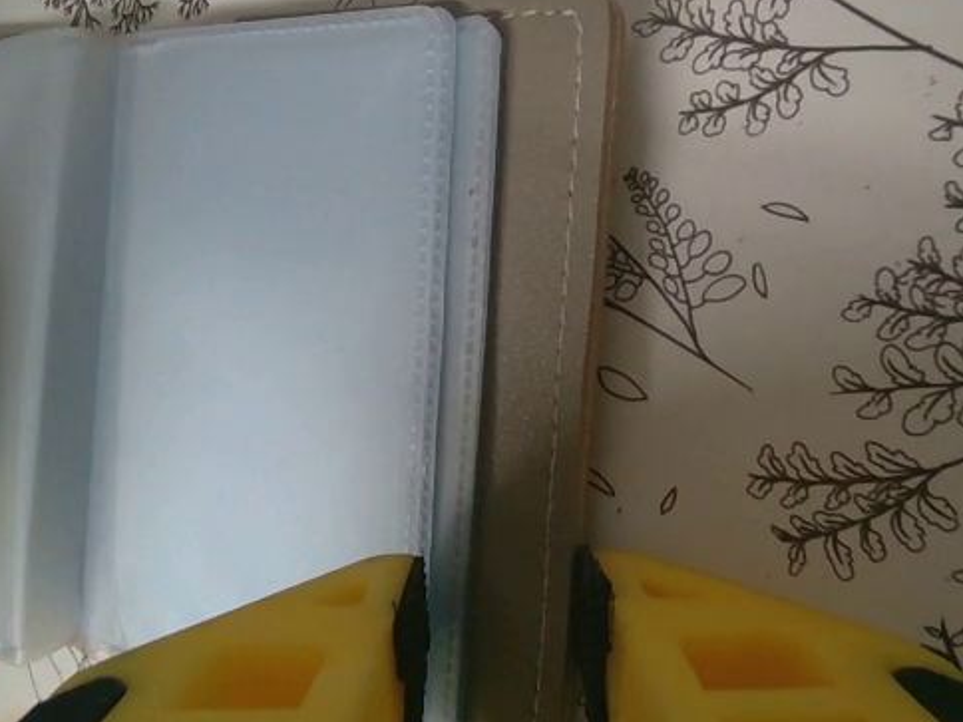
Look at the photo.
how far do I still have to push forward to be even with the tan stitched cover at pixel [548, 315]
Answer in centimeters. Reply in plain English.
Answer: 1.2 centimeters more.
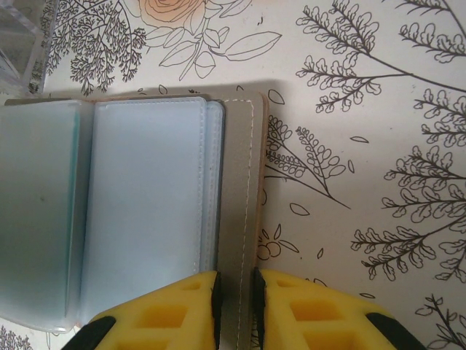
how far do I still have to push forward to be even with the card holder at pixel [244, 182]
Answer in centimeters. Reply in plain English.
Answer: 1.0 centimeters more.
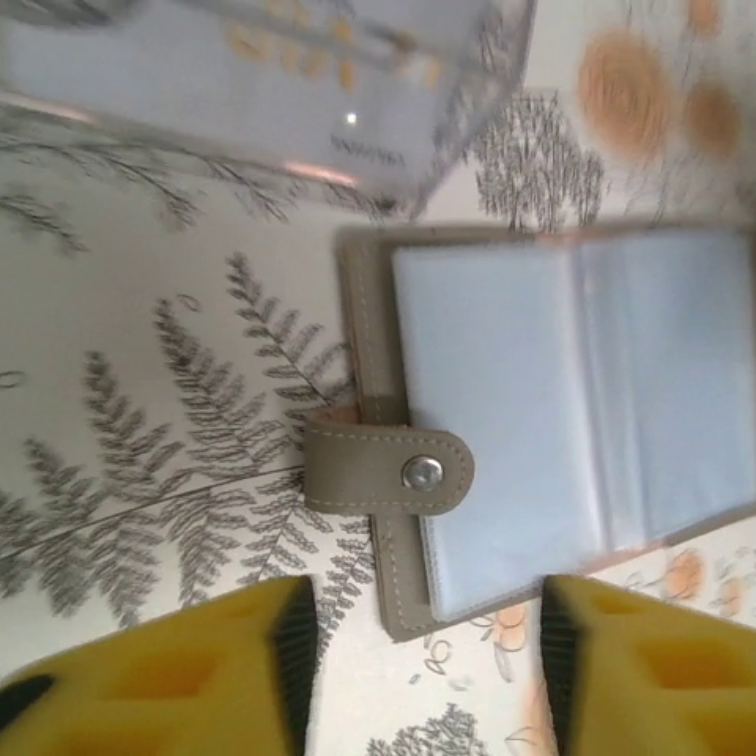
how far do I still have to push forward to be even with the card holder at pixel [585, 410]
Answer in centimeters. Reply in plain English.
Answer: 8.7 centimeters more.
